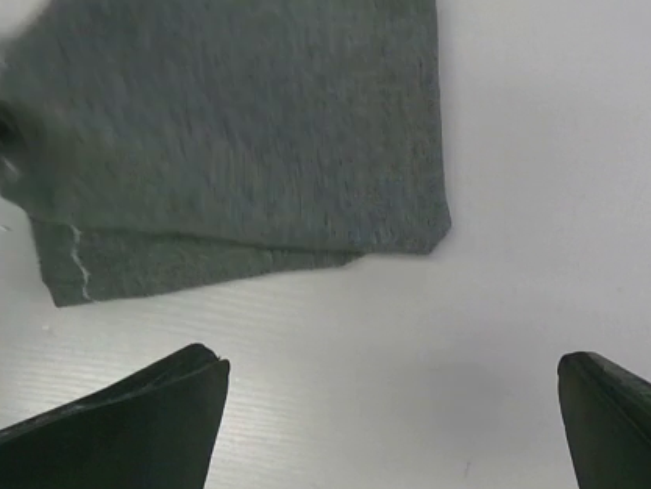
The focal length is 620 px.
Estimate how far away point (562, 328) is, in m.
0.393
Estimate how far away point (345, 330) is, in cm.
37.1
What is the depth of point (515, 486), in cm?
39.7
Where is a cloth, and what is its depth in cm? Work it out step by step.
Location: (219, 91)
Edge pixels: (11, 113), (438, 86)
Size in the image = √((438 − 11)² + (113 − 86)²) = 428 px
Real size ≈ 22.5 cm
Distance from the camera = focal length × real size / size in the image = 620 × 22.5 / 428 = 32.6 cm
